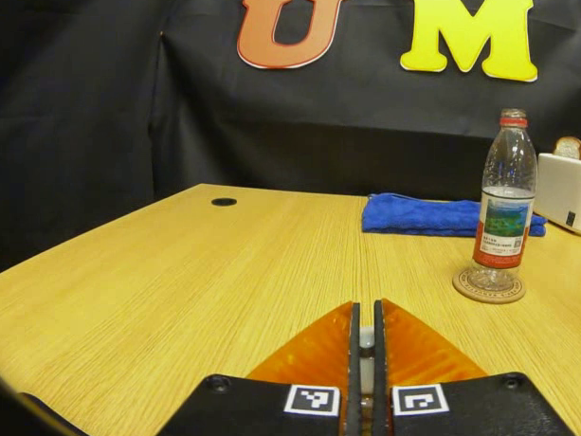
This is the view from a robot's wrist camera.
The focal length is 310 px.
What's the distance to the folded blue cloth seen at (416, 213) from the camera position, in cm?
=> Around 49.9 cm.
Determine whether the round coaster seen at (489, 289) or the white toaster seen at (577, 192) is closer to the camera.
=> The round coaster.
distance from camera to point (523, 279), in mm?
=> Around 284 mm.
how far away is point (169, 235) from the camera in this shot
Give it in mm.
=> Around 461 mm.
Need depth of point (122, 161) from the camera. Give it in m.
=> Around 0.754 m.
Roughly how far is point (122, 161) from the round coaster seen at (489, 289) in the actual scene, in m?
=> Around 0.885 m.
